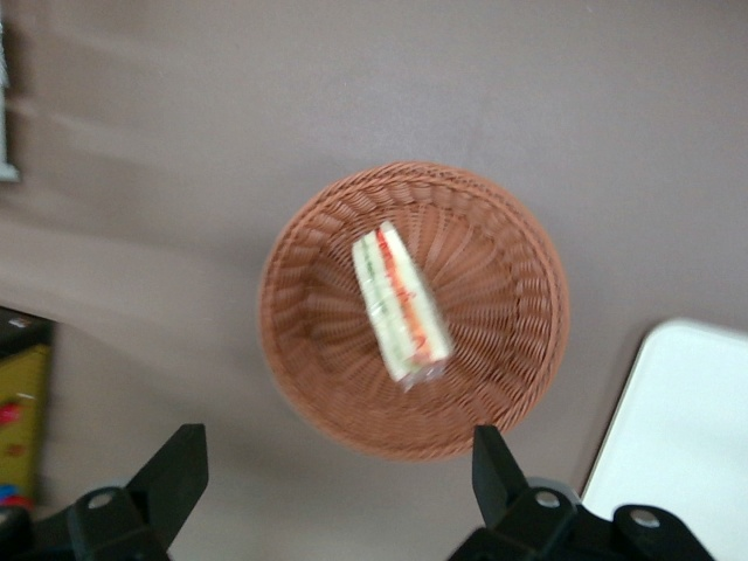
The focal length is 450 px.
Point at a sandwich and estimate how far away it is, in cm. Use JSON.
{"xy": [401, 307], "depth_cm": 38.1}
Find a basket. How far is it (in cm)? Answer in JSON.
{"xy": [293, 293], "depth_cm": 46.1}
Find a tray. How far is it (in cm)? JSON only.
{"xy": [684, 434], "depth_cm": 49.4}
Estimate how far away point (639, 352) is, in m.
0.477
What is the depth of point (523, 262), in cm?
43.4
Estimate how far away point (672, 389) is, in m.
0.484
